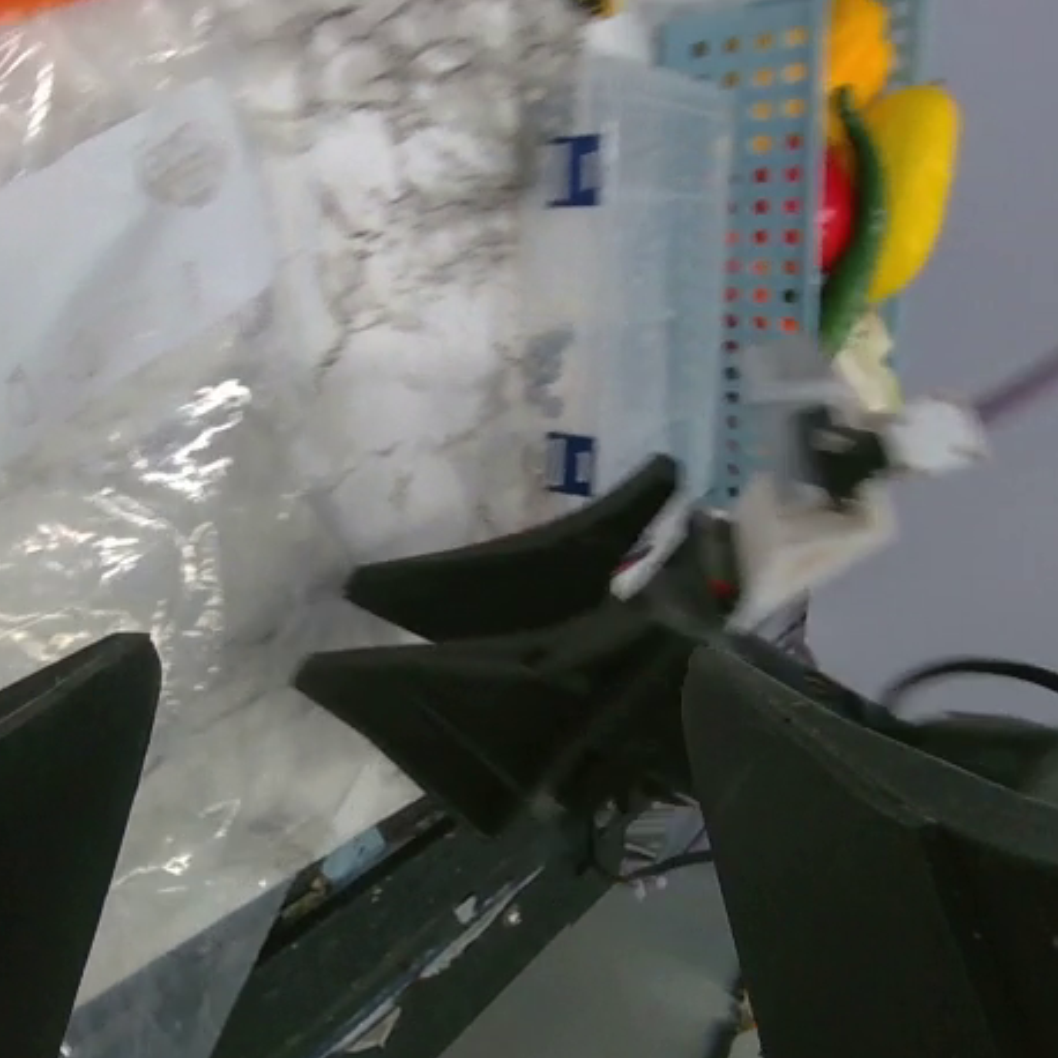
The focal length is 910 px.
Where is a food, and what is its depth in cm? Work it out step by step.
Location: (913, 125)
Opposite edges: (913, 88), (915, 276)
Apparent size = √((915 − 913)² + (276 − 88)²) = 188 px
Real size ≈ 10.2 cm
Depth = focal length × real size / apparent size = 910 × 10.2 / 188 = 49.4 cm
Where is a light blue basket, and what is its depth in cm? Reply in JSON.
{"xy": [758, 47], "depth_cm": 41.8}
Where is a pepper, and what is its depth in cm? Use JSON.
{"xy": [846, 289], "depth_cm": 50.5}
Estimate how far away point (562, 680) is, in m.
0.244
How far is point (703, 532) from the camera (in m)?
0.266
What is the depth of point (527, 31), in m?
0.365
